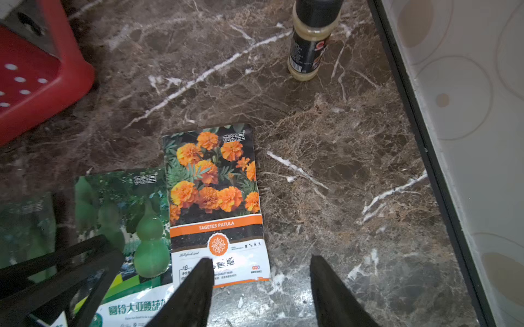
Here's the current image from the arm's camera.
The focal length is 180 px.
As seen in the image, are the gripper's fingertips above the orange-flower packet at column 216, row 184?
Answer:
No.
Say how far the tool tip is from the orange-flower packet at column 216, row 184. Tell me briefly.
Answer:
About 14.3 centimeters straight-line.
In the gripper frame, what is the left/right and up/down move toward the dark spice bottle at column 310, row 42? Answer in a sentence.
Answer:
In gripper coordinates, pointing the fingers straight at the dark spice bottle at column 310, row 42 calls for a shift of 4.4 centimeters right and 10.5 centimeters up.
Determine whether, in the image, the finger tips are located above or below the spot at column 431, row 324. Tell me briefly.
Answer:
The finger tips appear above the spot at column 431, row 324 in the image.
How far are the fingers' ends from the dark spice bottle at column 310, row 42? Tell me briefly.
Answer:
Around 17.7 centimeters, I'd say.
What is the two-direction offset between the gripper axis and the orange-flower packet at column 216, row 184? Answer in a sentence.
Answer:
Move the gripper 5.7 centimeters left and 3.4 centimeters down.
